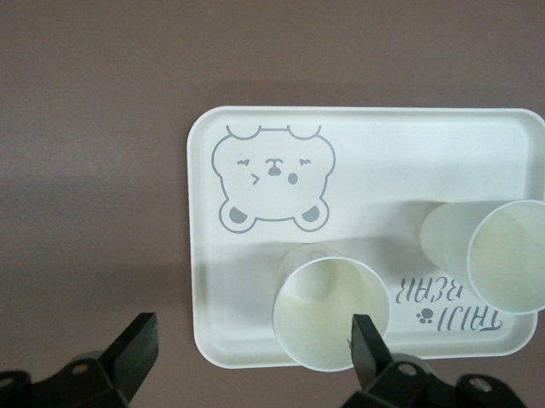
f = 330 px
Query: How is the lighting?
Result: Dim and soft, with faint shadows.
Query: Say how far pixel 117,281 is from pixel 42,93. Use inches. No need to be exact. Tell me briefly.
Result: Pixel 42,93 lies at a distance from pixel 117,281 of about 6 inches.
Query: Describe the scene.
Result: A white tray printed with a cartoon bear face and some lettering lies on a plain brown surface. Two white cups stand on it, and the tray's print appears upside down. The black jaws of a gripper reach in from the bottom edge.
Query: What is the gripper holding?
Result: Nothing; its jaws are open.
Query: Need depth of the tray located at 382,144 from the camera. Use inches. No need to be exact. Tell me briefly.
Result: The tray located at 382,144 is at a depth of 11 inches.
